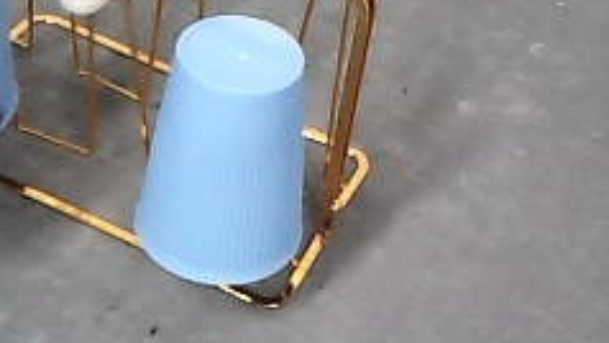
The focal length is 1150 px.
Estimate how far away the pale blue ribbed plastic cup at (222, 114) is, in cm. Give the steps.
Physical size ~ 12.6 cm
Endpoints: (216, 283), (227, 17)
Size in the image = sqrt((227 - 216)**2 + (283 - 17)**2) = 266 px
Distance from the camera = focal length * physical size / size in the image = 1150 * 12.6 / 266 = 54.5 cm
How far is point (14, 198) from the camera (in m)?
0.60
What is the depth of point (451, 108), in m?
0.71
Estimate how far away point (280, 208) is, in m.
0.53
